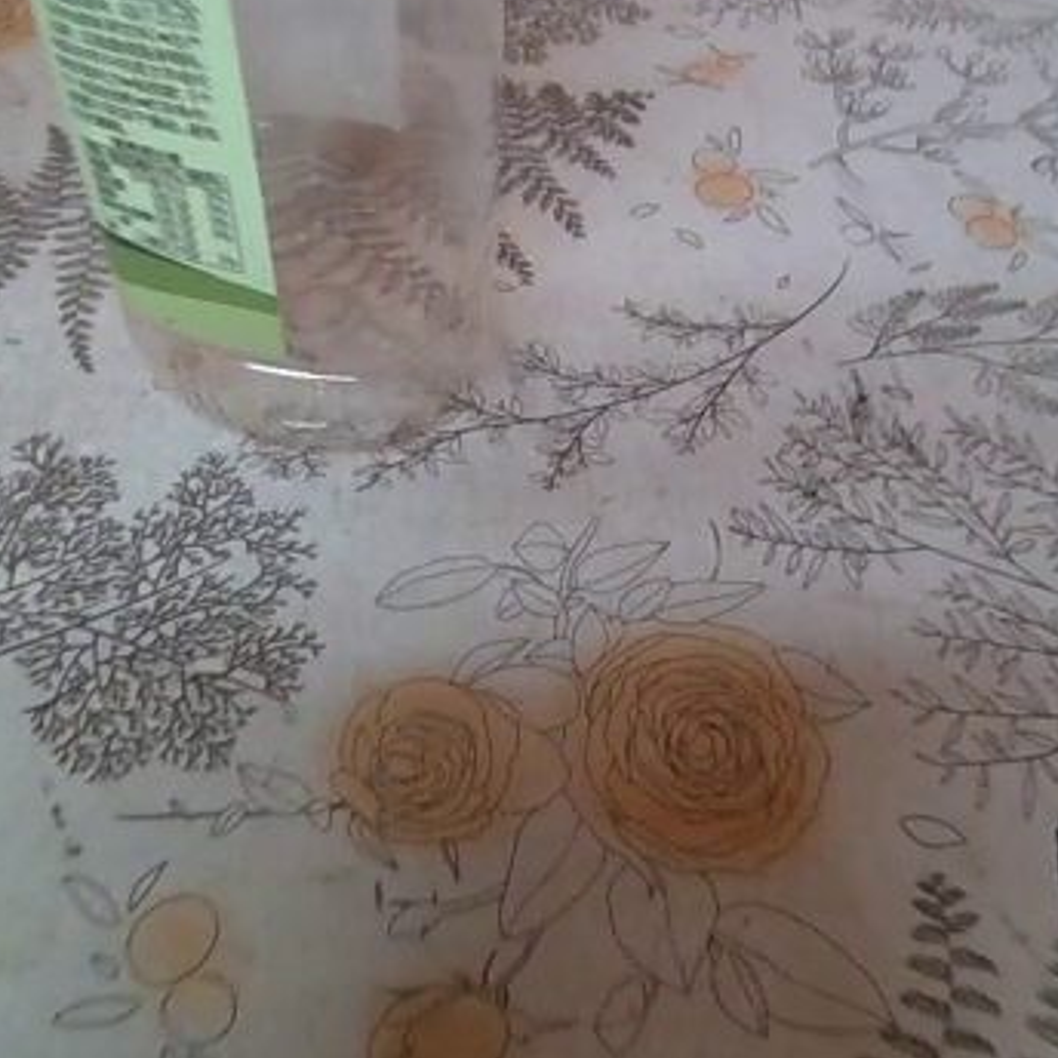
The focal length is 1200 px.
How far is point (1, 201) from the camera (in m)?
0.259
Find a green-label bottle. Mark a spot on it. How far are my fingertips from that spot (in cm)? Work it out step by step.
Where the fingertips would meet: pixel (503, 806), depth ≈ 9.6 cm
Green-label bottle: pixel (259, 29), depth ≈ 14.6 cm
Forward = object depth − fingertip depth = 14.6 − 9.6 = 5.0 cm
Right of the fingertips ≈ -2.9 cm
Down from the fingertips ≈ -7.8 cm
Total distance = √(forward² + right² + down²) = √(5.0² + (-2.9)² + (-7.8)²) = 9.7 cm
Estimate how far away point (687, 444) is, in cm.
21.9
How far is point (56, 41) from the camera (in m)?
0.158
